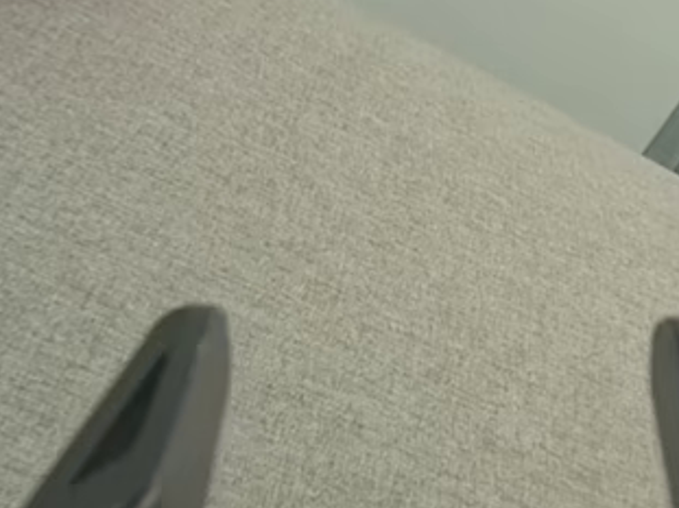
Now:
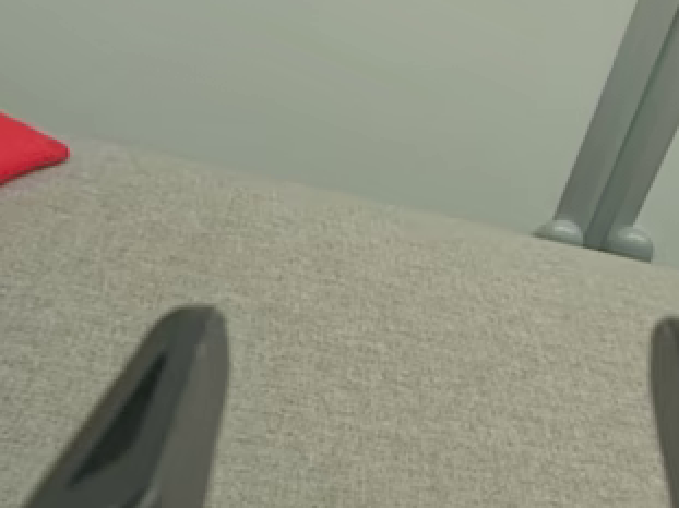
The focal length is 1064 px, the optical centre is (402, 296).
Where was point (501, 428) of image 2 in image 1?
[604, 301]
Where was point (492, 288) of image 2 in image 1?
[608, 182]
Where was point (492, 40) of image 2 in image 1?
out of view
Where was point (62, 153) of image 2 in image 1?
out of view
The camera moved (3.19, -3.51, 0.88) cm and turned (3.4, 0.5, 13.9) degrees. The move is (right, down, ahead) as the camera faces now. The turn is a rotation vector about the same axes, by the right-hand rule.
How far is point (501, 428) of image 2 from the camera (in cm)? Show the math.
In image 1: (604, 301)
Lens distortion: small
Without the rotation = (604, 301) rotated by (-3.4, -0.5, -13.9) degrees = (598, 316)
Shift in y = 316 − 428 = -112 px
Pixels from centre = 316 − 296 = 20 px
Depth = (focal length × move down − pixels from centre × move ahead) / shift = (1064 × (-3.51) − 20 × 0.88) / (-112) = (-3734.64 − 17.6) / (-112) = -3752.24 / (-112) = 33.5 cm
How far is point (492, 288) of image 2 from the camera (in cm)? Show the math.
In image 1: (608, 182)
Lens distortion: small
Without the rotation = (608, 182) rotated by (-3.4, -0.5, -13.9) degrees = (572, 200)
Shift in y = 200 − 288 = -88 px
Pixels from centre = 200 − 296 = -96 px
Depth = (focal length × move down − pixels from centre × move ahead) / shift = (1064 × (-3.51) − (-96) × 0.88) / (-88) = (-3734.64 − (-84.48)) / (-88) = -3650.16 / (-88) = 41.5 cm
